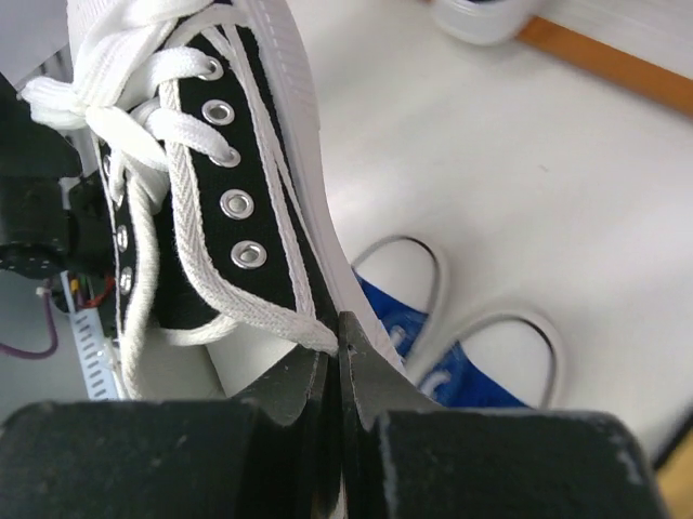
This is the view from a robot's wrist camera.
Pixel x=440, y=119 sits 37.5 centimetres from the camera.
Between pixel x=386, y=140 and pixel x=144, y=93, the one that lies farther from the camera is pixel x=386, y=140.
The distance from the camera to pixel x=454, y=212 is 36.0 centimetres.
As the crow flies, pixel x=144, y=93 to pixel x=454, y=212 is 27.4 centimetres.
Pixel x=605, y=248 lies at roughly 31.8 centimetres from the camera.
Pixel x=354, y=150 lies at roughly 40.0 centimetres from the camera.
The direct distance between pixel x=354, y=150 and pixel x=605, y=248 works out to 22.6 centimetres.
